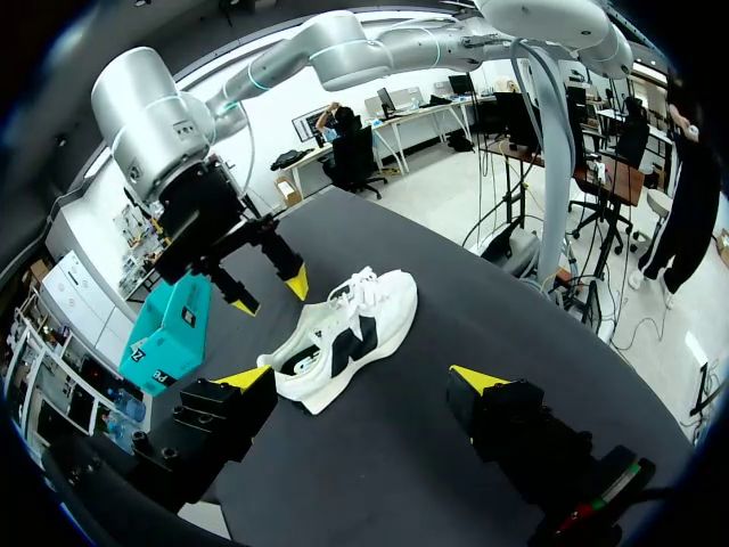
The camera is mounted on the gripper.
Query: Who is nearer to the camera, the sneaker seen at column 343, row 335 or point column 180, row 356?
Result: Closer: the sneaker seen at column 343, row 335
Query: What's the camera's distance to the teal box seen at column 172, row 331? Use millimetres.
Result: It's 460 millimetres away.
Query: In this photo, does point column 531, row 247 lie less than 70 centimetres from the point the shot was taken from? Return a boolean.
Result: False
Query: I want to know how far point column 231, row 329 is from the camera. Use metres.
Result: It's about 0.571 metres away.
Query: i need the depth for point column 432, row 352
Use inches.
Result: Depth: 13.5 inches.
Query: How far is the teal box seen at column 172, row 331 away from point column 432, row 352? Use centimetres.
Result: Straight line: 59.9 centimetres.
